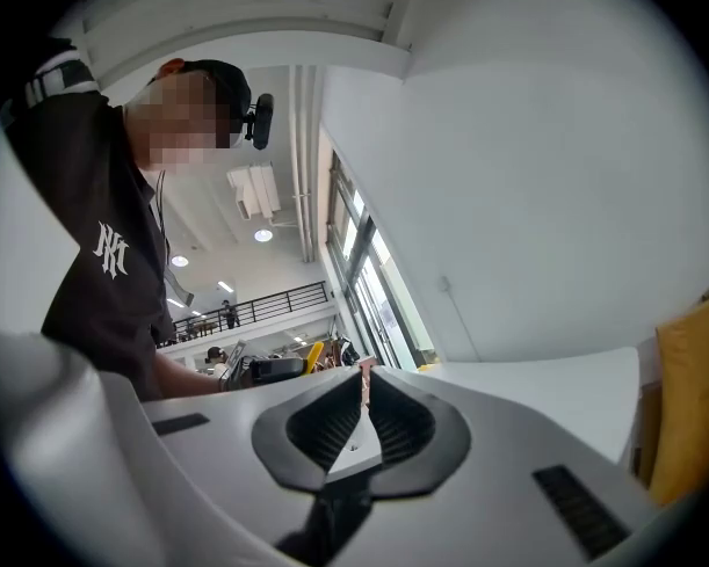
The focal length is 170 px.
Operator: Depth reading at the spot at pixel column 298, row 124? Measure in meters. Format: JSON
Robot: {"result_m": 2.55}
Operator: distance the spot at pixel column 298, row 124 and the spot at pixel column 393, row 311
Measure in meters. Format: JSON
Robot: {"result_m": 3.76}
Operator: Would the spot at pixel column 472, row 144 be farther from the viewpoint than the spot at pixel column 368, row 327? Format: JSON
Robot: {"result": false}
Operator: Please report the distance between the lens and the spot at pixel column 237, row 242. Measure in meters. Format: JSON
Robot: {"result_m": 5.54}
Operator: What's the camera's distance to the spot at pixel column 240, row 247? Measure in meters. Format: JSON
Robot: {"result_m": 5.58}
Operator: Q: distance between the spot at pixel column 237, row 242 and the spot at pixel column 472, row 144? Measure in meters. Format: JSON
Robot: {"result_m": 6.90}
